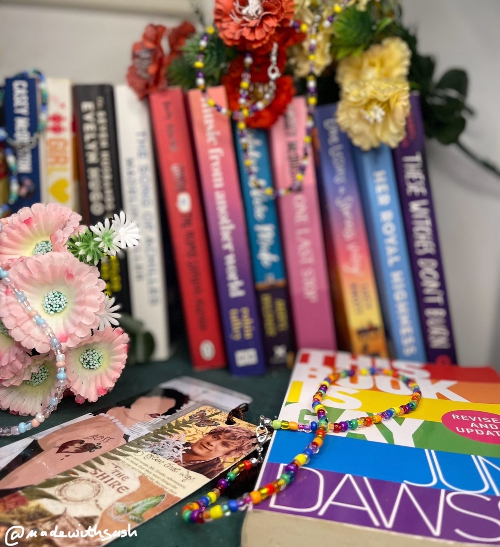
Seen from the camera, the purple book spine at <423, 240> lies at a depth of 48cm.
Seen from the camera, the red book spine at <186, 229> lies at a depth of 49cm.
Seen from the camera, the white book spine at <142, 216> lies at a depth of 49cm.
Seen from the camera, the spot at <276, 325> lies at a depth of 49cm.
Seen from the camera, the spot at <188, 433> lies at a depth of 39cm.
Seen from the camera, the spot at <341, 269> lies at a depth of 49cm.
